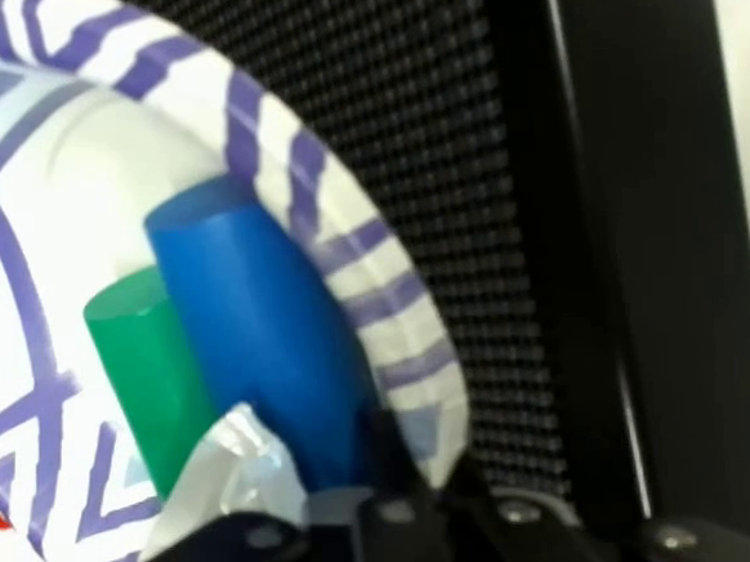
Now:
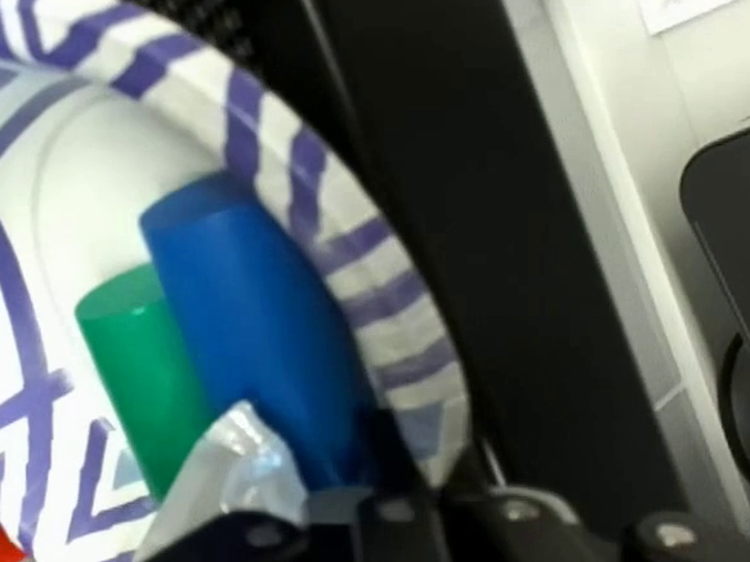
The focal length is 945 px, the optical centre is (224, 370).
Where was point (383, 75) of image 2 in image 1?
out of view
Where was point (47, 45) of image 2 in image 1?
moved
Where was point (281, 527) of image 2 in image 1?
on the gripper
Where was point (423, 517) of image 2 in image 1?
on the gripper
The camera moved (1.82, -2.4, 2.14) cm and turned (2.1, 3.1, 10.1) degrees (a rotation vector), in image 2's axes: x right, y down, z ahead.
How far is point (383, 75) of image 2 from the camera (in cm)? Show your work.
Same point in image 1: out of view, so can't triangulate
Depth by eye ≈ 16.4 cm
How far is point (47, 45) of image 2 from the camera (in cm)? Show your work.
Same point in image 1: it moved, so can't triangulate
Depth by eye ≈ 13.8 cm
